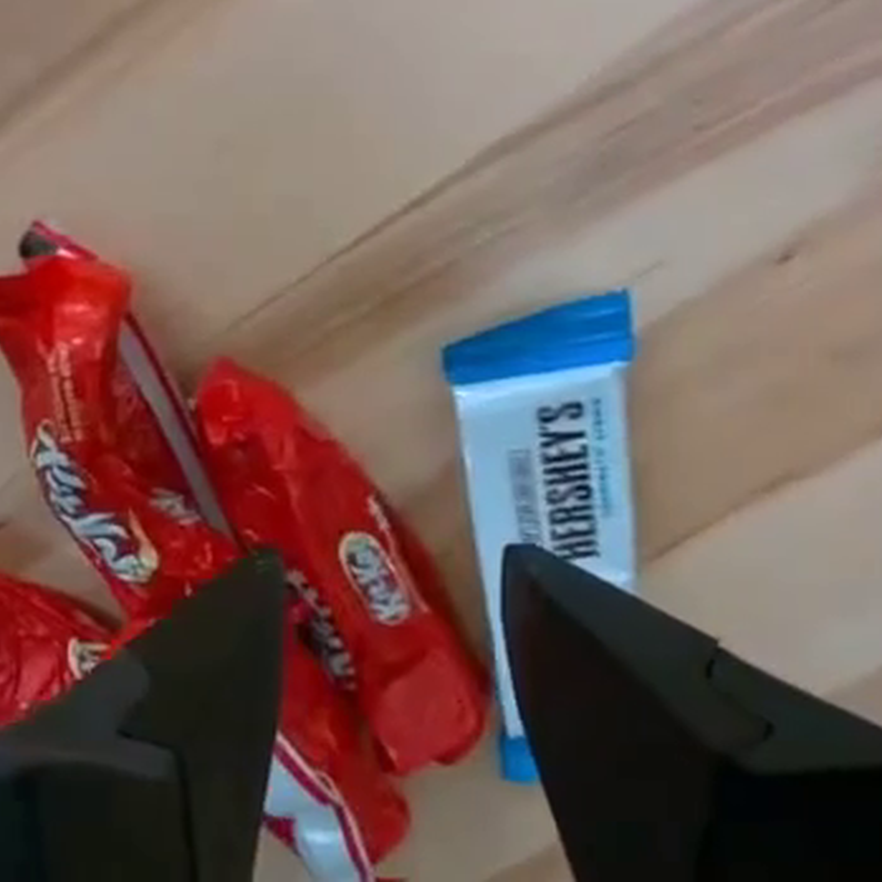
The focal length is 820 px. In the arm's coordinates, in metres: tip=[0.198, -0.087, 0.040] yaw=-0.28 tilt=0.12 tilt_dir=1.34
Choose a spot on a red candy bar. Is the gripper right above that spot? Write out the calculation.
Red candy bar: at (304, 504)
Spot straight below the gripper: (380, 495)
Error right in the image: about -0.014 m
Error up in the image: about 0.000 m
Image right, in the arm's axes = (cos(yaw), sin(yaw)) = (cos(-0.28), sin(-0.28)) = (0.961, -0.276)
Image up, in the arm's axes = (-sin(yaw), cos(yaw)) = (0.276, 0.961)
Move = error right * image right + error up * image up = -0.014 * (0.961, -0.276) + 0.000 * (0.276, 0.961) = (-0.013, 0.004) m
Target = tip + move = (0.198, -0.087) + (-0.013, 0.004) = (0.185, -0.083) m
Length of the move = sqrt((-0.013)^2 + 0.004^2) = 0.014 m
Lined up (within 0.02 m)? 0.014 < 0.02, so yes
